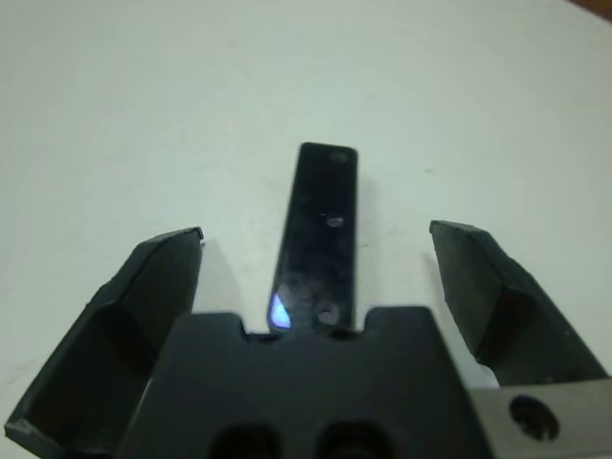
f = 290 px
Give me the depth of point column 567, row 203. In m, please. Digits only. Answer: 0.152
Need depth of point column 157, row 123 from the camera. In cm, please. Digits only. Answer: 17.2
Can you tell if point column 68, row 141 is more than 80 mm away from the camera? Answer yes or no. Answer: Yes
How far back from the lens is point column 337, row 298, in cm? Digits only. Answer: 8.9
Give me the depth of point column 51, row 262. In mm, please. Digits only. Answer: 116
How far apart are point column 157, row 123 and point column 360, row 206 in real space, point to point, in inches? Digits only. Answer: 4.9
